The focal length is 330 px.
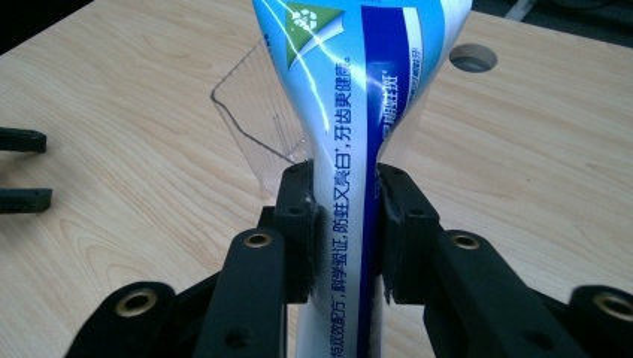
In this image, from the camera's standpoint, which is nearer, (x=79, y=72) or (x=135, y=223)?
(x=135, y=223)

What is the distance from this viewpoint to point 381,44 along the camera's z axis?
0.083 metres

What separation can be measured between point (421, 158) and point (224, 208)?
0.177 metres

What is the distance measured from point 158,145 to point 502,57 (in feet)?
1.221

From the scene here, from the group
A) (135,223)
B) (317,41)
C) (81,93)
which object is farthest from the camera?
(81,93)

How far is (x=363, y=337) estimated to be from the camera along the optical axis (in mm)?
89

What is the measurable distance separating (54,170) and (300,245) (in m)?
0.354

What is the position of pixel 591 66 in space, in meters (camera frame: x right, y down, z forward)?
(0.281, -0.116, 0.327)

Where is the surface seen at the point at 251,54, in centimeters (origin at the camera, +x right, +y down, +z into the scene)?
(-4.1, -8.2, 21.1)

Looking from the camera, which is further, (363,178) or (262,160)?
(262,160)

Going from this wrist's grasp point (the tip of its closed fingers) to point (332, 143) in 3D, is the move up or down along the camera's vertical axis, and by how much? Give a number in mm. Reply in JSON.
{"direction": "up", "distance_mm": 18}

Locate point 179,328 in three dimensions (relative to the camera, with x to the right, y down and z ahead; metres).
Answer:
(-0.026, 0.029, 0.063)

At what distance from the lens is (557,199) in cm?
25.3

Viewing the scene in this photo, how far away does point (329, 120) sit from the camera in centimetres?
8.4

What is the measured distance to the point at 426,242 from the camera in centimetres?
7.6

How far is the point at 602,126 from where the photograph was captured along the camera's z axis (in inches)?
11.26

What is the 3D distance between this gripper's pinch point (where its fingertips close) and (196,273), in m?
0.180

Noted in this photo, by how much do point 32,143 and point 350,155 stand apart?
0.380 m

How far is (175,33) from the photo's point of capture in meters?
0.432

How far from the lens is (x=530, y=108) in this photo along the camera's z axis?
1.001ft

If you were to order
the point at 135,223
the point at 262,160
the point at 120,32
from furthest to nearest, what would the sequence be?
the point at 120,32, the point at 135,223, the point at 262,160

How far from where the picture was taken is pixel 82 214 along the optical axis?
28.9 cm

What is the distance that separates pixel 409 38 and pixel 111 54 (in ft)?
1.520

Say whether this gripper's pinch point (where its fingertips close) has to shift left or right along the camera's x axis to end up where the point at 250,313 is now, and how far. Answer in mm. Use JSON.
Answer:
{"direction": "left", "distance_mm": 20}

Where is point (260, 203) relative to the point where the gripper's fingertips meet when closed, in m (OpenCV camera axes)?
(-0.055, 0.012, 0.164)

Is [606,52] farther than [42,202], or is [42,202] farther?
[606,52]

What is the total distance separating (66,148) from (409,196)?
0.381 m
